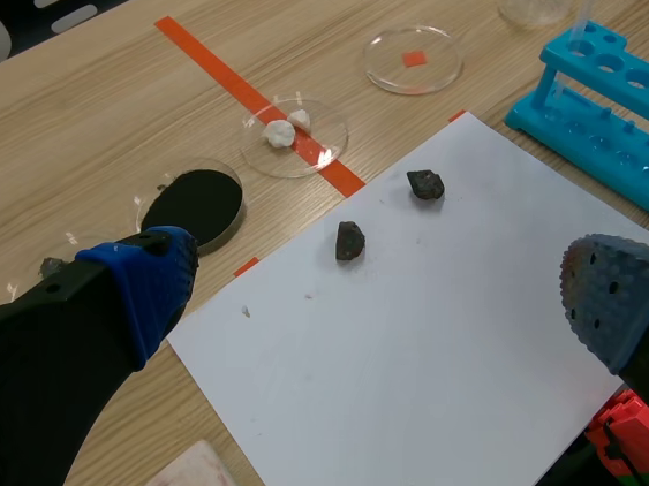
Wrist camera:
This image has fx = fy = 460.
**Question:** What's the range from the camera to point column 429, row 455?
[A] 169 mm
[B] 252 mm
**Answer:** B

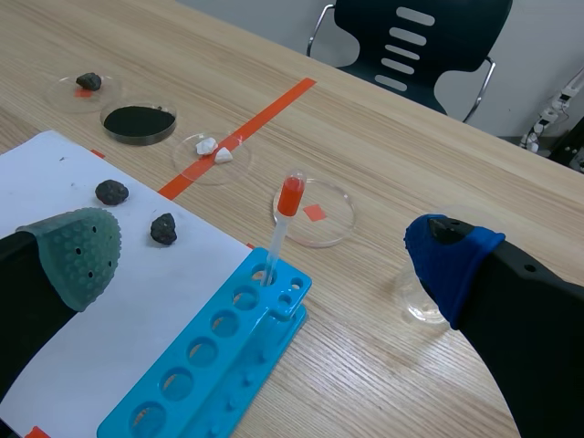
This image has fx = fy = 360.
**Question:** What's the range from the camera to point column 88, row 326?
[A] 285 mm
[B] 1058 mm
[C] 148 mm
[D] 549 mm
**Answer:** A

